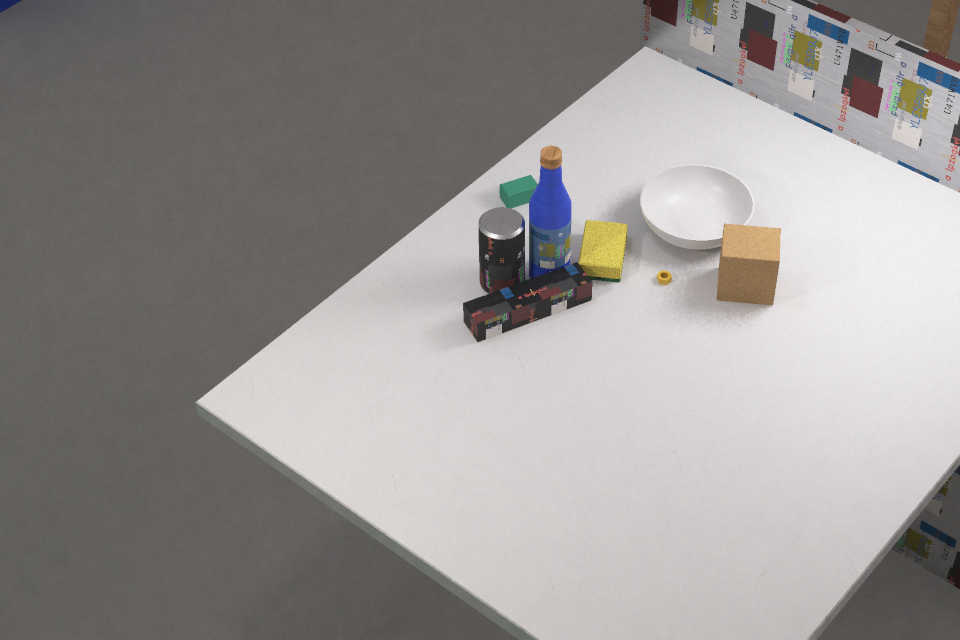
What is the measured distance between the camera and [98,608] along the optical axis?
3.076m

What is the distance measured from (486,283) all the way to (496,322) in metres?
0.084

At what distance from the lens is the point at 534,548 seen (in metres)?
2.075

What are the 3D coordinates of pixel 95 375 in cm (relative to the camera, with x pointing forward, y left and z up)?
(348.6, 81.2, -11.7)

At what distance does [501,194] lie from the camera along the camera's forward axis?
8.278 ft

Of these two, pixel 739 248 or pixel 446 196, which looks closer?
pixel 739 248

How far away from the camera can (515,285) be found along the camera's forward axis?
2.347m

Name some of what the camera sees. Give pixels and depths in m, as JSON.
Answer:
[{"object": "box", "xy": [749, 264], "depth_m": 2.313}, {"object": "sponge", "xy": [603, 250], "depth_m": 2.406}]

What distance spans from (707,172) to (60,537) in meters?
1.492

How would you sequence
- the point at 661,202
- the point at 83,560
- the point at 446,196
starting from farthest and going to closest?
the point at 446,196, the point at 83,560, the point at 661,202

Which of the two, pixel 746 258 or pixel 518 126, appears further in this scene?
pixel 518 126

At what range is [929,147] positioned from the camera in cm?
251.3

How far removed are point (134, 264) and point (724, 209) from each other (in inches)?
66.17

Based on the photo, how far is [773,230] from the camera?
92.32 inches

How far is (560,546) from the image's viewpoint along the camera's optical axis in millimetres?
2077

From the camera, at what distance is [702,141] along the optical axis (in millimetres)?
2621

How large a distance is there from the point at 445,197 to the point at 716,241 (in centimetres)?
153.6

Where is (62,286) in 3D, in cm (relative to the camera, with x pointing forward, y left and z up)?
(367.5, 93.0, 7.5)
